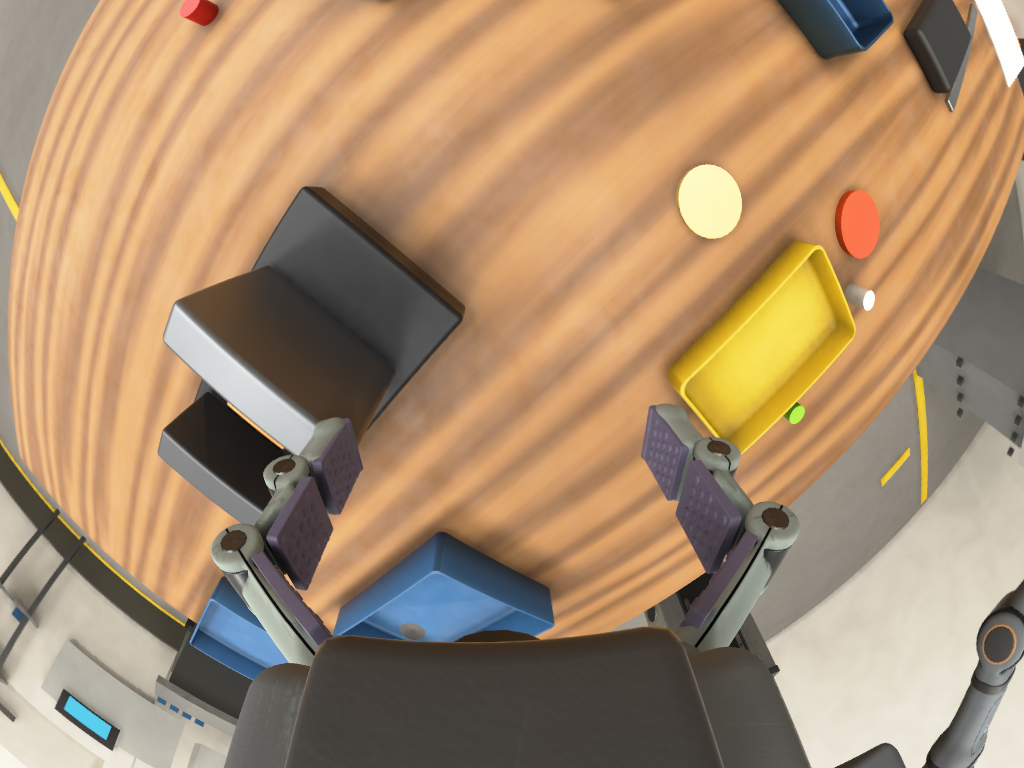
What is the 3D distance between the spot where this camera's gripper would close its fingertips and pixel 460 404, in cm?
14.9

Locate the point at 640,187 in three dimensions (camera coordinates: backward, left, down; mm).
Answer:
(-222, -83, -127)

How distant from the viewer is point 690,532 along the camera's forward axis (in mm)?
102

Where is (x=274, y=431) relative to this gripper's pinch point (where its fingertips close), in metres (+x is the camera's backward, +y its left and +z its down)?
(-0.012, 0.101, 0.002)

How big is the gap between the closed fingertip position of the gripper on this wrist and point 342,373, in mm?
100

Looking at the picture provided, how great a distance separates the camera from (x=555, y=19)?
17.1 cm

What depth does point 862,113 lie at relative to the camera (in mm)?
182

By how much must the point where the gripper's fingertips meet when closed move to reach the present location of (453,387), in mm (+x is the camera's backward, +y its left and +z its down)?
(-139, 38, -17)

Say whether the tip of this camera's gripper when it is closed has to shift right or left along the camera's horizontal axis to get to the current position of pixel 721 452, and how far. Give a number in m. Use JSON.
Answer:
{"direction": "right", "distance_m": 0.066}

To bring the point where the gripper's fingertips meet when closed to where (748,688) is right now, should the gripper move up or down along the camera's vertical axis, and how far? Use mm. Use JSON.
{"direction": "down", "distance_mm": 20}

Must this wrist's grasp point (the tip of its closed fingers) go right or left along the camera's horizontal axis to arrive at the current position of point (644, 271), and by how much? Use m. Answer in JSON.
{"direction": "right", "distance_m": 0.093}

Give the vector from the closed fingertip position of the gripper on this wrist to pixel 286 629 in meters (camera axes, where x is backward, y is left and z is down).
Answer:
(0.079, 0.042, 0.030)

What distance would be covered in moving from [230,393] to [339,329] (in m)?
0.085

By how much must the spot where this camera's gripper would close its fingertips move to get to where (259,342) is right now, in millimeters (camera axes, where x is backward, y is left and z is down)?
(-14, 111, -38)

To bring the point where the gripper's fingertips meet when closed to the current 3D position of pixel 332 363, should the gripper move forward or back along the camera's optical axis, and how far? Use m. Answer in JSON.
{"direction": "forward", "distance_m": 0.049}

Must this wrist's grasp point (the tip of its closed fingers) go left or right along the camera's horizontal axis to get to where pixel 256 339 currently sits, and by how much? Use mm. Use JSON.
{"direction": "left", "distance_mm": 113}

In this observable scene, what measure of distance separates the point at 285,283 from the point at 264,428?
9.8 centimetres

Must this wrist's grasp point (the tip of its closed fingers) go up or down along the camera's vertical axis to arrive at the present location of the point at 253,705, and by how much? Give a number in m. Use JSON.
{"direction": "down", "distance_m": 0.023}

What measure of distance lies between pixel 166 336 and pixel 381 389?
4.66 inches

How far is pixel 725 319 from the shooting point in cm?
25.2
